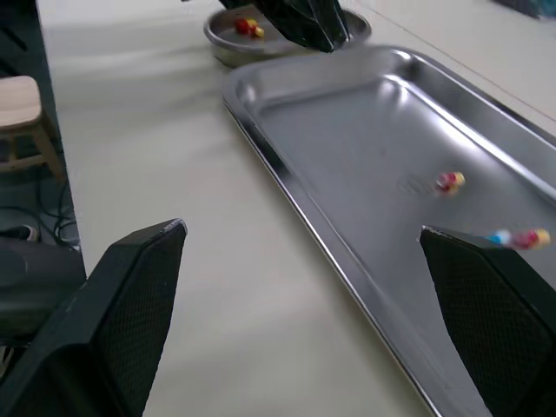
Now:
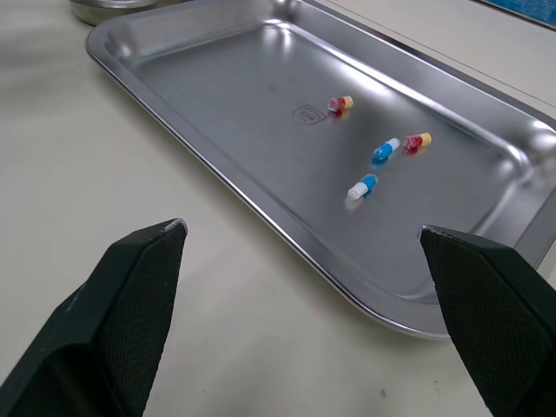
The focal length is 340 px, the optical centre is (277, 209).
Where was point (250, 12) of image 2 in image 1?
[371, 66]
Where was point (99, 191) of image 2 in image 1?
[209, 231]
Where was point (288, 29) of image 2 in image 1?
[406, 88]
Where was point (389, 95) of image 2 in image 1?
[505, 176]
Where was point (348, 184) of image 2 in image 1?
hidden
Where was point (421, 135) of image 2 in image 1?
[537, 232]
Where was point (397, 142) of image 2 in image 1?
[507, 233]
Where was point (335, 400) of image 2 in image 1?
out of view
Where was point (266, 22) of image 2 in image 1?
[384, 76]
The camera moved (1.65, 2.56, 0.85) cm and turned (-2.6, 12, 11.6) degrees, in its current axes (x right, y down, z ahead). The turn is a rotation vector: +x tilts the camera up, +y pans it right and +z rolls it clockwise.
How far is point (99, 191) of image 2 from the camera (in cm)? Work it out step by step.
In image 1: (209, 231)
Lens distortion: small
Without the rotation = (209, 231) rotated by (2.6, -12, -11.6) degrees = (136, 238)
Parallax in y = 238 - 191 = 47 px
Pixels from centre = 238 - 209 = 29 px
Depth = (focal length · move down - pixels from centre · move ahead) / parallax = (340 · 2.56 - 29 · 0.85) / 47 = (870.4 - 24.65) / 47 = 845.75 / 47 = 18.0 cm
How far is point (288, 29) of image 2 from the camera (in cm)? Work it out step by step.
In image 1: (406, 88)
Lens distortion: small
Without the rotation = (406, 88) rotated by (2.6, -12, -11.6) degrees = (304, 61)
Parallax in y = 61 - 29 = 32 px
Pixels from centre = 61 - 209 = -148 px
Depth = (focal length · move down - pixels from centre · move ahead) / parallax = (340 · 2.56 - (-148) · 0.85) / 32 = (870.4 - (-125.8)) / 32 = 996.2 / 32 = 31.1 cm
